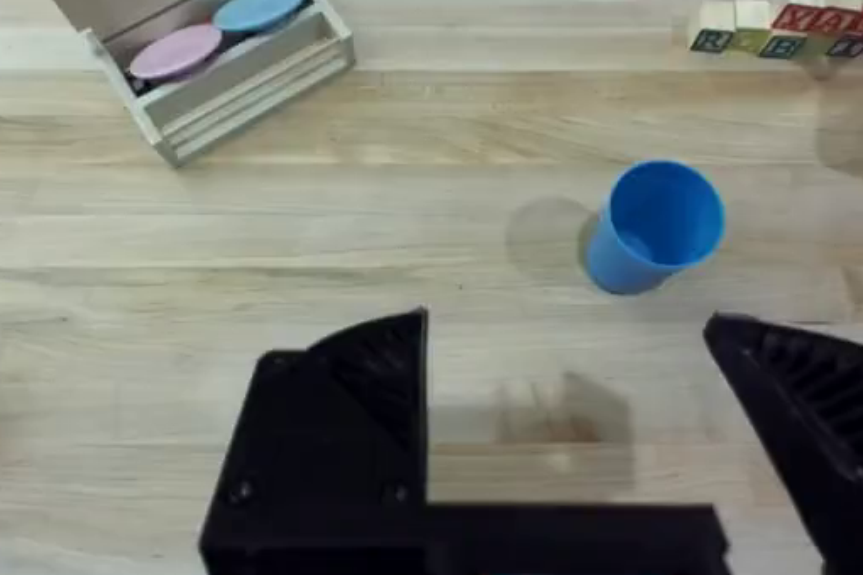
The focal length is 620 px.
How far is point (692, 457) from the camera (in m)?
0.45
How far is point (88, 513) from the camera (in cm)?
47.1
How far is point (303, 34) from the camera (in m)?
0.57
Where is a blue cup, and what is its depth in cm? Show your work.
Position in the image: (659, 227)
Edges: (582, 261), (713, 186)
Size in pixels = sqrt((713 - 582)^2 + (261 - 186)^2) = 151 px
True size: about 11.3 cm
Depth = focal length * true size / size in pixels = 620 * 11.3 / 151 = 46.4 cm
